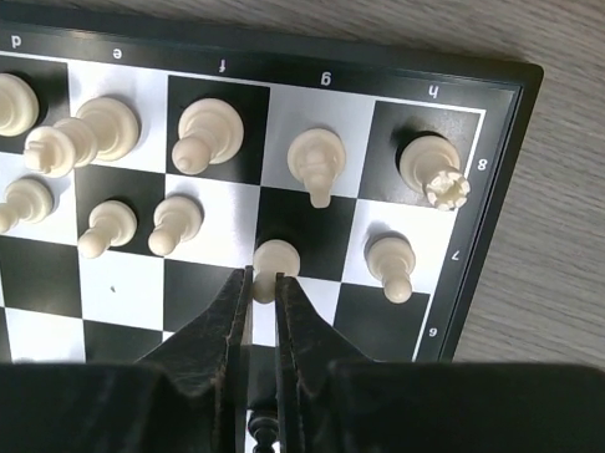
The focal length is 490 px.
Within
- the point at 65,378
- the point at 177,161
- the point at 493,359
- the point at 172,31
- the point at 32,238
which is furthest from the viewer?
the point at 493,359

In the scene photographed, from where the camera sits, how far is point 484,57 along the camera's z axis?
0.156 m

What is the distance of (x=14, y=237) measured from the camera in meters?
0.168

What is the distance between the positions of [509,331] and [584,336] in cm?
2.9

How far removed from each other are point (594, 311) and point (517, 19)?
0.372 ft

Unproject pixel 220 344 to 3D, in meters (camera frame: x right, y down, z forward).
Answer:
(-0.015, 0.022, 0.089)

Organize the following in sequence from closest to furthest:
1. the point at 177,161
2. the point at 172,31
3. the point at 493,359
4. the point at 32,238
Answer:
the point at 177,161 → the point at 172,31 → the point at 32,238 → the point at 493,359

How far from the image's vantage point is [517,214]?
17.7cm

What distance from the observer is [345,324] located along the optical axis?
0.178 m

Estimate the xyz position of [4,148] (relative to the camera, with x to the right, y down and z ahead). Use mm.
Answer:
(-99, -26, 155)

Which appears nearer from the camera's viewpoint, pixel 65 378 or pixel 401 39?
pixel 65 378

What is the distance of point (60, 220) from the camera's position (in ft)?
0.540

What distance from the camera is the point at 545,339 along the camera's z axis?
0.197 m

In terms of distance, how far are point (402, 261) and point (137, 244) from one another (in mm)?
90

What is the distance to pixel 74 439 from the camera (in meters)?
0.030

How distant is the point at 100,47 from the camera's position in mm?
142

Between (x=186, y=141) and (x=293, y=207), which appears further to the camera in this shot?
(x=293, y=207)

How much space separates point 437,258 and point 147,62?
0.366ft

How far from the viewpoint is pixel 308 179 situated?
0.430ft

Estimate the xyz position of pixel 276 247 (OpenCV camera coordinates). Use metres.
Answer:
(-0.009, 0.007, 0.161)

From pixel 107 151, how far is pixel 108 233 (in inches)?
1.04

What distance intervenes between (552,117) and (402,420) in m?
0.158
